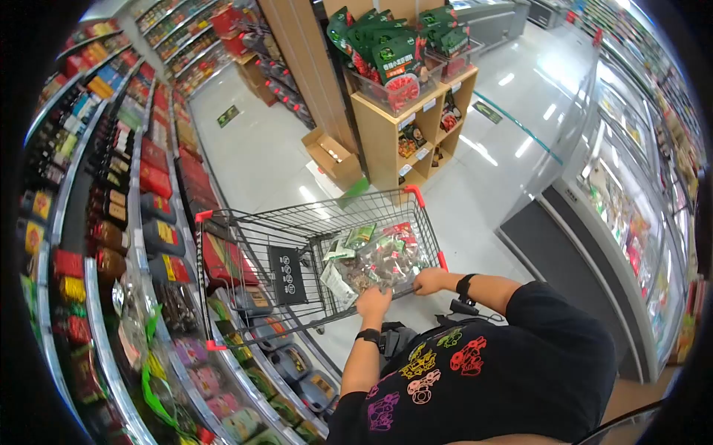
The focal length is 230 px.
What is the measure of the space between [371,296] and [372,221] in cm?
42.3

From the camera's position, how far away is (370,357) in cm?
42.4

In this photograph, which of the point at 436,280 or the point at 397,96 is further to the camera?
the point at 397,96

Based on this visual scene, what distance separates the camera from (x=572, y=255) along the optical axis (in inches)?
76.33

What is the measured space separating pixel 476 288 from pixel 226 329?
3.314 ft

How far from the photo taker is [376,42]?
545 millimetres

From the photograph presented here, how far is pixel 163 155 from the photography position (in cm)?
118.2

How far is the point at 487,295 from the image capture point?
0.405 m

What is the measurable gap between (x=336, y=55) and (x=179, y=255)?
1.109 m

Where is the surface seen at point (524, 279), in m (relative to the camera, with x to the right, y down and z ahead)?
(1.069, 0.388, 1.230)

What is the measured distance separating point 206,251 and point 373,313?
975 mm

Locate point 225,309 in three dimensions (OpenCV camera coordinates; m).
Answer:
(-0.659, 0.415, 0.878)

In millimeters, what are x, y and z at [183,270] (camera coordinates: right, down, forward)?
(-809, 218, 770)

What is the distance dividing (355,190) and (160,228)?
1154 mm

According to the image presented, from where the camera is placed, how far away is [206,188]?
1.445 m

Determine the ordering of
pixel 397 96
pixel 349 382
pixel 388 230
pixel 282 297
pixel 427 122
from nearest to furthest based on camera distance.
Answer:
pixel 349 382 → pixel 397 96 → pixel 282 297 → pixel 388 230 → pixel 427 122

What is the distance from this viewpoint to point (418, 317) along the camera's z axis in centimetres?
134.4

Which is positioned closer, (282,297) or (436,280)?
(436,280)

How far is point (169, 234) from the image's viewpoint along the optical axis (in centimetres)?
81.2

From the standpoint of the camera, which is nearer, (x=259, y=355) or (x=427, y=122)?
(x=259, y=355)

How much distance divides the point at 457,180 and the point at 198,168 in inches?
82.16

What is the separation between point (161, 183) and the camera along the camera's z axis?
3.202 ft

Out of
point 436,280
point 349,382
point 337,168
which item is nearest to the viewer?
point 349,382
